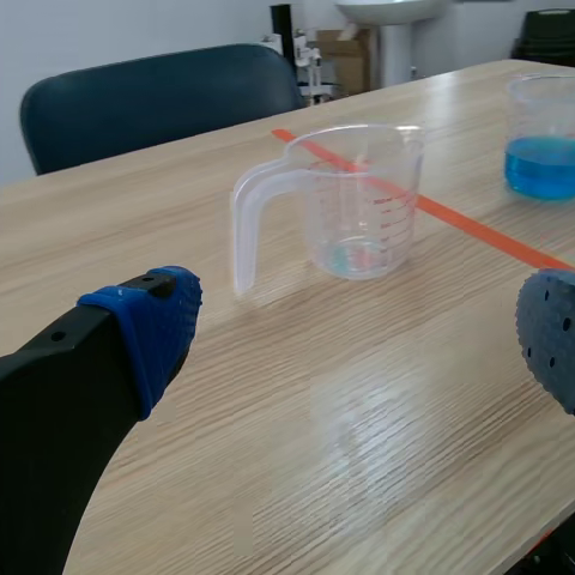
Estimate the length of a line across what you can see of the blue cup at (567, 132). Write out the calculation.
Physical size ≈ 11.3 cm
Opposite edges: (564, 199), (571, 75)
Apparent size = √((571 − 564)² + (199 − 75)²) = 124 px
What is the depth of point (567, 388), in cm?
10.0
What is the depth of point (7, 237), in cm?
42.9
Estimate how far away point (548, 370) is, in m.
0.106
